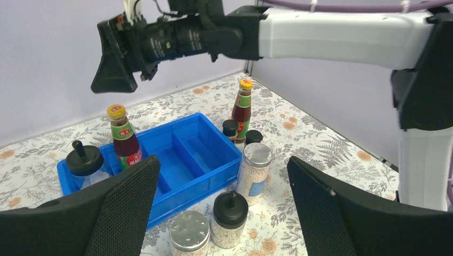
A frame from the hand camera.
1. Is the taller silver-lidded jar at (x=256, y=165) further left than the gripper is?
Nope
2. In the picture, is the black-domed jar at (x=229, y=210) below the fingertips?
Yep
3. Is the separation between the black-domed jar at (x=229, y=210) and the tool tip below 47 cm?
Yep
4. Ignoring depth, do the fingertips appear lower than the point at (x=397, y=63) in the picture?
Yep
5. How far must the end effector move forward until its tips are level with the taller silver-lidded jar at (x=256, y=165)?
0.147 m
